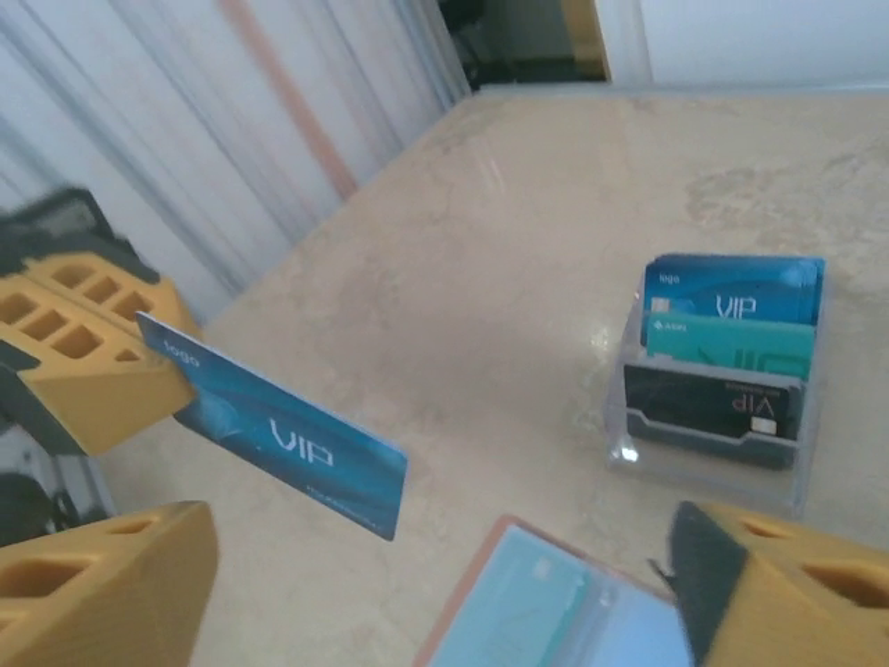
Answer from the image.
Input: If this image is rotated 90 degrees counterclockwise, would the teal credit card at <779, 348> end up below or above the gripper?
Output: Above.
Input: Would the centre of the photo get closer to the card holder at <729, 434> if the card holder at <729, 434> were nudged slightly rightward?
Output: No.
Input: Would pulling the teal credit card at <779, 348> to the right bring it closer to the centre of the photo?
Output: No.
